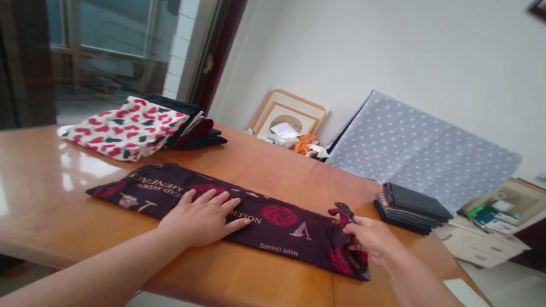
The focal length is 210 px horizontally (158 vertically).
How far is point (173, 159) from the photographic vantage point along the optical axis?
0.639 m

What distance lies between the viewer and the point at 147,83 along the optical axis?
1.708 meters

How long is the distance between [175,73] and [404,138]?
5.208 ft

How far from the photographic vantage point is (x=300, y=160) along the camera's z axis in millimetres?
884

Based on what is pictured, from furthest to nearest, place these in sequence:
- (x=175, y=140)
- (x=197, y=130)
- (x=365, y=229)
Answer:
(x=197, y=130) → (x=175, y=140) → (x=365, y=229)

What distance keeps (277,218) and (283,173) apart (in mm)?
282

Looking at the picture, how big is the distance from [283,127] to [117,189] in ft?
4.145

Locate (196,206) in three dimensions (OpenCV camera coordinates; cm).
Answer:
(-13.6, 13.2, 39.6)

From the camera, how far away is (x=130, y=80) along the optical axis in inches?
67.90

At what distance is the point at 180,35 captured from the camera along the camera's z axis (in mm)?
1328

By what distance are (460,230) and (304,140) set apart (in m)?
1.617

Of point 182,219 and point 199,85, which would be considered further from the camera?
point 199,85

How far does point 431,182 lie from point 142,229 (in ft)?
6.046

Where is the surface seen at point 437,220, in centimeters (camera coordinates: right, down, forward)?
(53.1, 28.7, 57.9)

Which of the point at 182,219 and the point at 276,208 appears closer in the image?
the point at 182,219

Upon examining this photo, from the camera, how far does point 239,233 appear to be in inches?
15.47

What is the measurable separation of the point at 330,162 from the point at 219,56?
111.1cm

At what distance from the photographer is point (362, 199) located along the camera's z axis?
731 millimetres

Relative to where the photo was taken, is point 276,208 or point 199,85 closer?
point 276,208

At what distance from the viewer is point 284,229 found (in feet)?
1.423

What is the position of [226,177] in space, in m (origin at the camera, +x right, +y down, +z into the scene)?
(-0.124, 0.093, 0.606)

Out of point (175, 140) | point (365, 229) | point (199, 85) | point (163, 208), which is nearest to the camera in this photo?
point (365, 229)

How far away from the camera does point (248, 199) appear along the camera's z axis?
500mm
